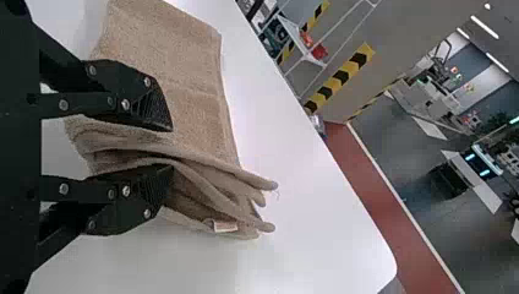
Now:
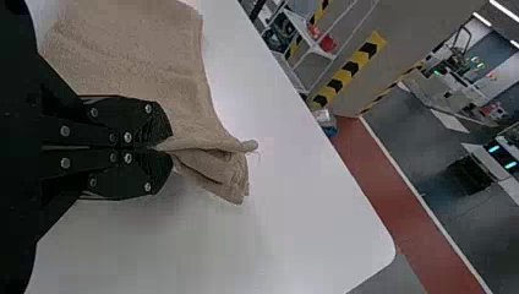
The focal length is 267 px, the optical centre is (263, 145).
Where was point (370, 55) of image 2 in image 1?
[360, 65]
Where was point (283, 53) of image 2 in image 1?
[275, 58]
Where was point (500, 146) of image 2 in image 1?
[475, 154]
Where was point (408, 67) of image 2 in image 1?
[394, 78]
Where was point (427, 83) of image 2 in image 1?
[410, 92]
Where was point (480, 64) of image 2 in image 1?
[458, 74]
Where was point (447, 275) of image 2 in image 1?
[426, 277]
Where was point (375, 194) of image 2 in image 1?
[360, 199]
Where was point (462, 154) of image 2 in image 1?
[441, 161]
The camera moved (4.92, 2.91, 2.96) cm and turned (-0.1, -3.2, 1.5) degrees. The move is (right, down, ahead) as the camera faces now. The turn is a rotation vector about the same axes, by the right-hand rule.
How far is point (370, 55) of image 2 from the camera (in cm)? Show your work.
Match in image 1: (360, 65)
Lens distortion: small
Corrected for the turn = (360, 65) rotated by (0.1, 3.2, -1.5) degrees = (375, 60)
Disparity in x = 375 - 370 = 5 px, too small to triangulate
Depth ≈ 205.3 cm
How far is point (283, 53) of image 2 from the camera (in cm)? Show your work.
Match in image 1: (275, 58)
Lens distortion: small
Corrected for the turn = (275, 58) rotated by (0.1, 3.2, -1.5) degrees = (288, 57)
Disparity in x = 288 - 283 = 5 px, too small to triangulate
Depth ≈ 273.9 cm
